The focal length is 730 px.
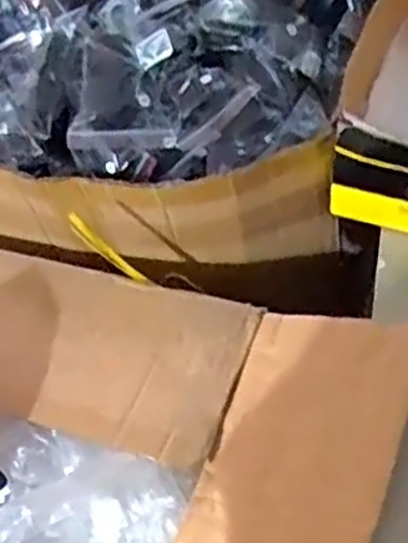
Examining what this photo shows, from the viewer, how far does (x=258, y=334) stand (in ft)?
2.117

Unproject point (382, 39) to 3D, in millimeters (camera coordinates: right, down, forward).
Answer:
(171, -217, 730)

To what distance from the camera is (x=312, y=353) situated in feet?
1.984

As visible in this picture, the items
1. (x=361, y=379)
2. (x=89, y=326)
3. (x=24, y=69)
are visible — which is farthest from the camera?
(x=24, y=69)

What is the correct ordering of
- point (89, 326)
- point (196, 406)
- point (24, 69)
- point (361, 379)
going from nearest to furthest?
1. point (361, 379)
2. point (196, 406)
3. point (89, 326)
4. point (24, 69)

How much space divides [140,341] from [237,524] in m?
0.198

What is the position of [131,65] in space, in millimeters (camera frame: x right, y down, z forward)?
(-63, -182, 708)

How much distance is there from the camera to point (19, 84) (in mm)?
768

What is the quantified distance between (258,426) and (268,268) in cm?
23.6

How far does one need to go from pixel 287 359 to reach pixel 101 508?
20.5cm

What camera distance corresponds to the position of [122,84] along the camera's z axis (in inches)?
27.65

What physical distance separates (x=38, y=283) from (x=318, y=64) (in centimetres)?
34.4

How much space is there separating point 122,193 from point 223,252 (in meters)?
0.129

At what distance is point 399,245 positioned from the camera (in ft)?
2.223

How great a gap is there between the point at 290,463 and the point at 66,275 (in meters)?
0.313

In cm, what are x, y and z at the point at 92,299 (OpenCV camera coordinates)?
(-10.8, 2.9, 72.9)

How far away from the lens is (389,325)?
1.883ft

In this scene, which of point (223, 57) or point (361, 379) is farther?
point (223, 57)

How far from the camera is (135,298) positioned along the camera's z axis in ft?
2.343

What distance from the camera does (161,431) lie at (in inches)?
24.14

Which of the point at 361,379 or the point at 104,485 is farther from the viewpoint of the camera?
the point at 104,485

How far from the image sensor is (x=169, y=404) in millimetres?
627
